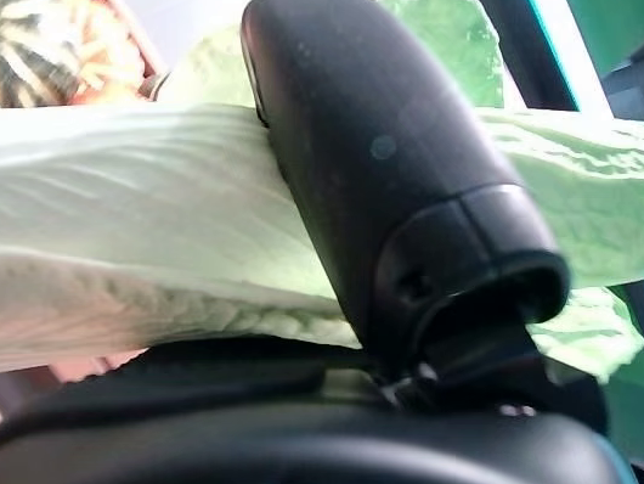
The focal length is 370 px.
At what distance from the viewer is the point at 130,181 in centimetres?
7.9

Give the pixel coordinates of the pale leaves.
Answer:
(95, 224)

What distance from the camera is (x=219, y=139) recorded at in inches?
3.31

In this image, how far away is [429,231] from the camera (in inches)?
2.16

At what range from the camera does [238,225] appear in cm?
8.3

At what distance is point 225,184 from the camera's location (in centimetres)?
8.3

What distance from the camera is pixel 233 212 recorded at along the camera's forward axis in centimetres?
8.3

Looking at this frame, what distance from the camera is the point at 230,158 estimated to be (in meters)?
0.084

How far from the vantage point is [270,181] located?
84mm
